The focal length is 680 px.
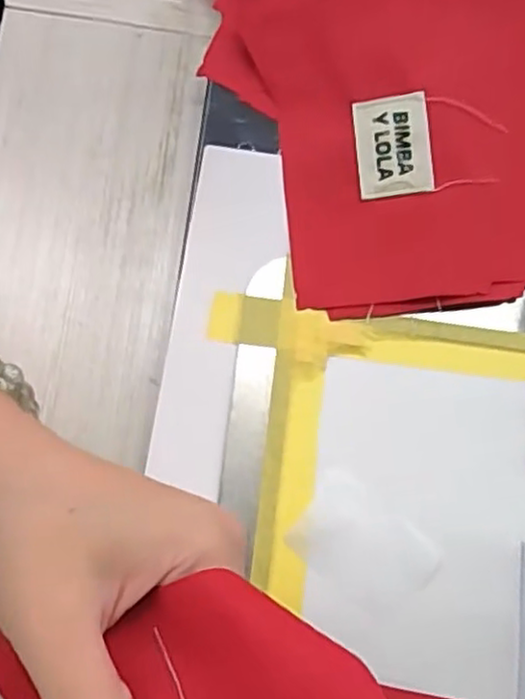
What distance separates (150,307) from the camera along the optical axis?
1.119 feet

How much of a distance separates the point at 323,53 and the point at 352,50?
0.047ft

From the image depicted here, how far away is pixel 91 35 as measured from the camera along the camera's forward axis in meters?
0.389

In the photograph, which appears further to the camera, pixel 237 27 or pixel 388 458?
pixel 237 27

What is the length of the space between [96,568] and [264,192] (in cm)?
21.9

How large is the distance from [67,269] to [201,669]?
22.8 centimetres

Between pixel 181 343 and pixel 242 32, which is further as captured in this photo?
pixel 242 32

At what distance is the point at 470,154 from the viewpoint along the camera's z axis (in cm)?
34.2

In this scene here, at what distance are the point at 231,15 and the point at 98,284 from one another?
157 mm

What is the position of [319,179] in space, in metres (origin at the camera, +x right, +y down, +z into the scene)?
(0.028, -0.083, 0.346)

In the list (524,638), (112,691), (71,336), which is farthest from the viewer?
(71,336)

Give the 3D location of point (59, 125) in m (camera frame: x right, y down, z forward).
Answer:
(-0.109, -0.118, 0.377)

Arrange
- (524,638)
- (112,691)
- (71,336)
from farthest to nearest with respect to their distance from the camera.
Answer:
(71,336)
(524,638)
(112,691)

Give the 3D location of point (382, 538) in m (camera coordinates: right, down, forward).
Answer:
(0.055, 0.087, 0.308)

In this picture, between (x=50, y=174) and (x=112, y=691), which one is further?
(x=50, y=174)

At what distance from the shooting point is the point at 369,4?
0.363 m

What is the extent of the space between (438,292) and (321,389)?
0.073m

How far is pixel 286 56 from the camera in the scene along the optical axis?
1.193 feet

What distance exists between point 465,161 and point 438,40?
0.063m

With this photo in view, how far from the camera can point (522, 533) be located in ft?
1.008

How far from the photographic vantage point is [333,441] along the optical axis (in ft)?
1.034

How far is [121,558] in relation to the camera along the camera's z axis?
181 mm

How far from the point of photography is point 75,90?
1.246ft
